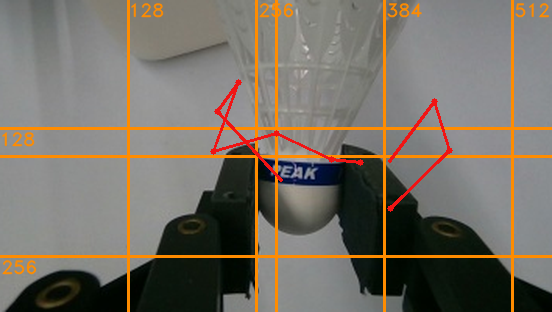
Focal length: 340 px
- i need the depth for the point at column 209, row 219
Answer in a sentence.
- The depth is 7.0 cm.
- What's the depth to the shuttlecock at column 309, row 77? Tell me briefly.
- Estimated at 7.6 cm.
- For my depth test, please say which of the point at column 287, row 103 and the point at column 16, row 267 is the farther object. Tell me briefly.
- Farther: the point at column 16, row 267
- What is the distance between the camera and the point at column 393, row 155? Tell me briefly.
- Around 23.4 cm.
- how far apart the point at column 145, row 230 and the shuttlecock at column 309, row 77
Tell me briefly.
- About 18.2 cm apart.
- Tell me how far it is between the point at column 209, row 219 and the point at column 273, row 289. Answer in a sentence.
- It's about 15.2 cm.
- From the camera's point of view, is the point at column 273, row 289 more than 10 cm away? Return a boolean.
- true
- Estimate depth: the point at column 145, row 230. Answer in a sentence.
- It's 21.9 cm away.
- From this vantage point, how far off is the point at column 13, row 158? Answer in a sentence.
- It's roughly 23.7 cm from the lens.
